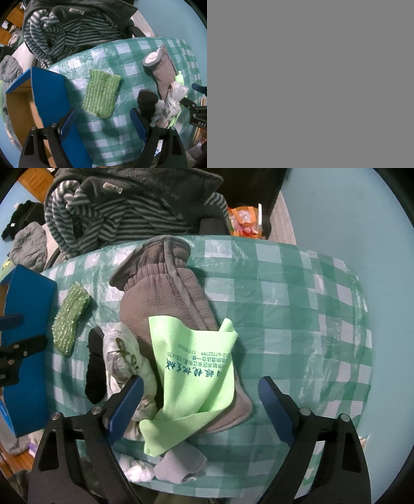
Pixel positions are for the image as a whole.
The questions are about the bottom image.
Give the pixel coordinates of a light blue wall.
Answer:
[349,220]

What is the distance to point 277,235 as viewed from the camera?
672 mm

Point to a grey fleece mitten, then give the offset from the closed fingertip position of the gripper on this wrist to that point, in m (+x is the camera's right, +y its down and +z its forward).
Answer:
[160, 297], offset (-0.036, -0.070, 0.006)

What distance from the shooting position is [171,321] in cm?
12.3

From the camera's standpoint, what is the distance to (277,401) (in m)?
0.074

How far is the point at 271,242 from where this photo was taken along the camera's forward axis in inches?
7.29

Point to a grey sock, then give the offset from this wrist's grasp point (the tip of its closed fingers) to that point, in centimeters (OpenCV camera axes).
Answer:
(181, 465), offset (-2.1, 10.1, -0.3)

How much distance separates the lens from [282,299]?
0.577 ft

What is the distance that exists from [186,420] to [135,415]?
44 mm

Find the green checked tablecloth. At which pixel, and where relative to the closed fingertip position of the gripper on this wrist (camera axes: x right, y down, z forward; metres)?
(297, 313), offset (0.121, -0.064, 0.043)

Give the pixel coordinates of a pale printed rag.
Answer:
(124, 359)

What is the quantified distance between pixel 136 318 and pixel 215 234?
0.791 ft

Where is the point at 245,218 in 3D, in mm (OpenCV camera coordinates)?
(205, -541, 573)

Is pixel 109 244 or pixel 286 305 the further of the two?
pixel 109 244

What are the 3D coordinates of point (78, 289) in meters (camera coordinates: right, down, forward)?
(-0.193, -0.072, 0.191)

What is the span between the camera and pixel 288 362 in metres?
0.167

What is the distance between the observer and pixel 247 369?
17.2 cm

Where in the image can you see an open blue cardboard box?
(26,328)

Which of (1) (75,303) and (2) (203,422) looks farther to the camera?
(1) (75,303)

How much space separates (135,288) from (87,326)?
12.6cm

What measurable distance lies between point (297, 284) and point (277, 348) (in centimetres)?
9.1

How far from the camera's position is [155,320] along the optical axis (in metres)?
0.123

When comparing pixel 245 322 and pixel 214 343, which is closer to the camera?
pixel 214 343
